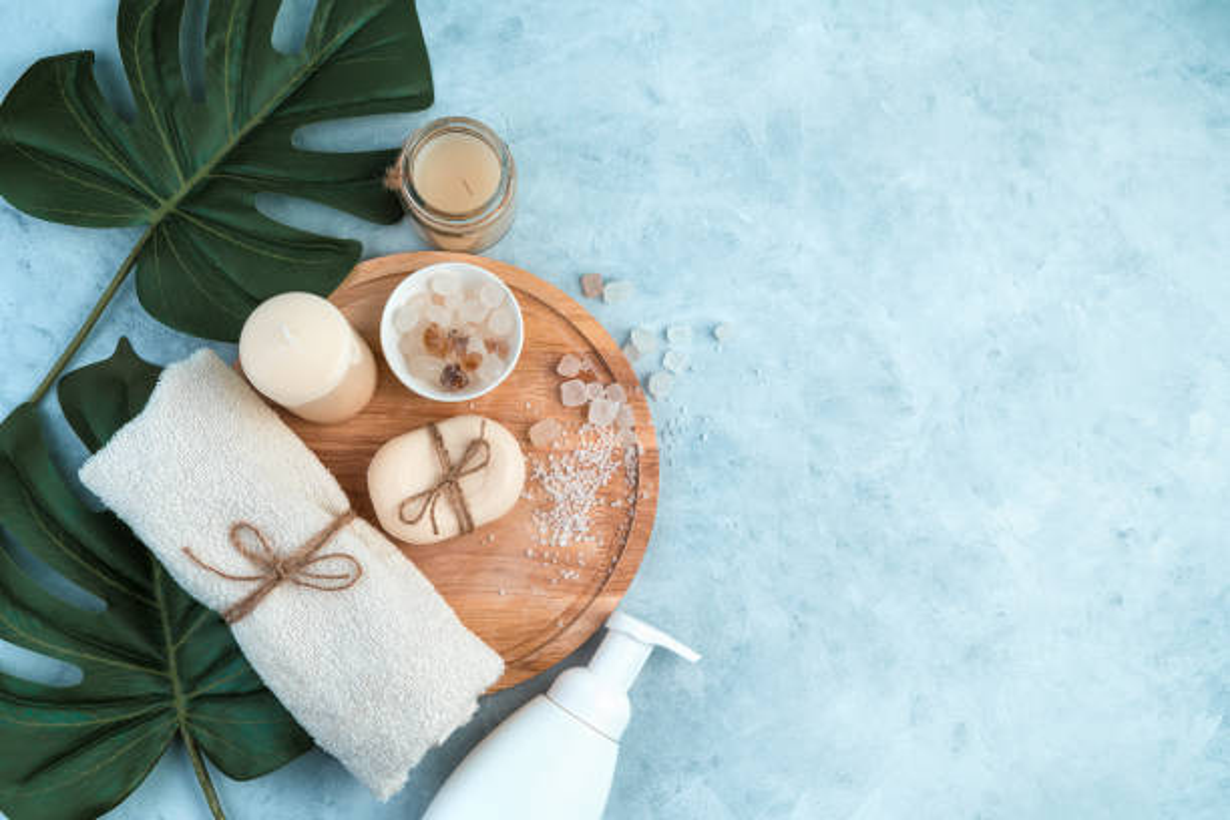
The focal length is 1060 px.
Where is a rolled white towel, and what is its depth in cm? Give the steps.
Position in the image: (302, 628)
Endpoints: (145, 406), (439, 740)
Apparent size = sqrt((439 - 145)**2 + (740 - 406)**2) = 445 px
Physical size ~ 22.0 cm
Distance = focal length * physical size / apparent size = 1060 * 22.0 / 445 = 52.4 cm
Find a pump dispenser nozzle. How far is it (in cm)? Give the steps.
Position in the image: (611, 674)
Endpoints: (573, 716), (656, 628)
Apparent size = sqrt((656 - 573)**2 + (716 - 628)**2) = 121 px
Physical size ~ 6.2 cm
Distance = focal length * physical size / apparent size = 1060 * 6.2 / 121 = 54.3 cm
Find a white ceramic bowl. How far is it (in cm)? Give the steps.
Position in the image: (423, 288)
Endpoints: (406, 386), (485, 270)
Apparent size = sqrt((485 - 406)**2 + (386 - 270)**2) = 140 px
Physical size ~ 7.2 cm
Distance = focal length * physical size / apparent size = 1060 * 7.2 / 140 = 54.5 cm
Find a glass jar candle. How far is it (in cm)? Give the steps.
Position in the image: (457, 183)
Endpoints: (435, 121), (479, 250)
Apparent size = sqrt((479 - 435)**2 + (250 - 121)**2) = 136 px
Physical size ~ 7.4 cm
Distance = focal length * physical size / apparent size = 1060 * 7.4 / 136 = 57.7 cm
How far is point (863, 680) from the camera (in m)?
0.614
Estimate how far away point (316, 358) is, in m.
0.494
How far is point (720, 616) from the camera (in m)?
0.608
